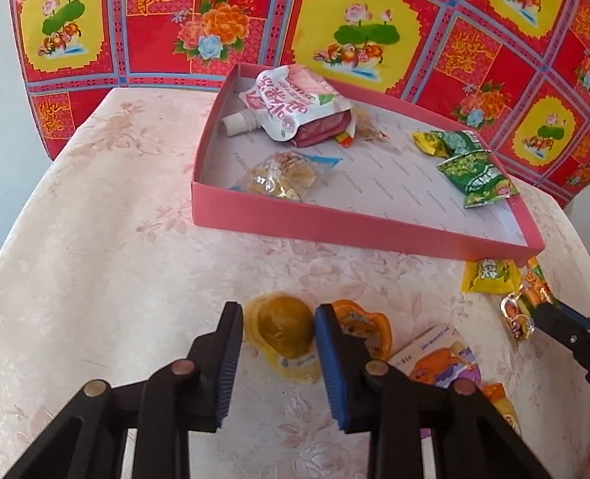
<question>What's the distance to point (154, 394) from the camera position?
Options: 2.5 inches | 4.8 inches</question>
<answer>2.5 inches</answer>
<question>What depth does the camera see point (272, 263) at?
Options: 6.1 inches | 12.4 inches</question>
<answer>6.1 inches</answer>
<question>What distance separates point (489, 180) from the camera?
Options: 8.4 inches | 16.1 inches</question>
<answer>8.4 inches</answer>
<question>Between point (272, 42) and point (471, 370), which is further from where the shot was taken?
Options: point (471, 370) | point (272, 42)</question>
<answer>point (272, 42)</answer>
<question>Find the distance between point (361, 125) and the camera.
Options: 9.4 inches | 14.9 inches | 23.7 inches</question>
<answer>9.4 inches</answer>
